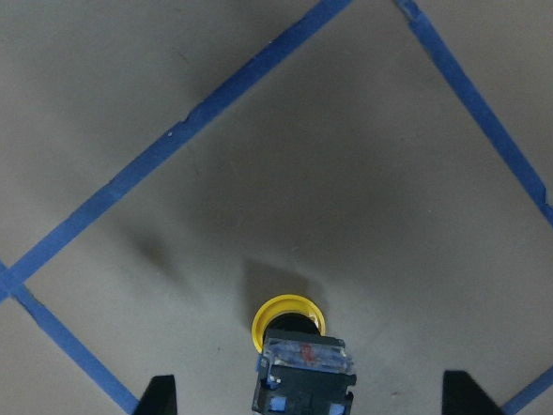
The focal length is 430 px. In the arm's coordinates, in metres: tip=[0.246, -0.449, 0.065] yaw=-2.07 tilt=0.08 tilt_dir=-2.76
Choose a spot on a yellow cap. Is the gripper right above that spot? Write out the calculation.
Yellow cap: pixel (283, 304)
Where the gripper would land: (305, 382)
Gap right in the picture ≈ -0.003 m
Gap up in the picture ≈ 0.008 m
Picture right, in the arm's axes = (cos(yaw), sin(yaw)) = (cos(-2.07), sin(-2.07)) = (-0.479, -0.878)
Picture up, in the arm's axes = (-sin(yaw), cos(yaw)) = (0.878, -0.479)
Move = gap right · picture right + gap up · picture up = -0.003 · (-0.479, -0.878) + 0.008 · (0.878, -0.479) = (0.008, -0.001) m
Target = tip + move = (0.246, -0.449) + (0.008, -0.001) = (0.254, -0.450) m
Length of the move = √(0.008² + (-0.001)²) = 0.008 m
Lined up (within 0.02 m)? 0.008 < 0.02, so yes
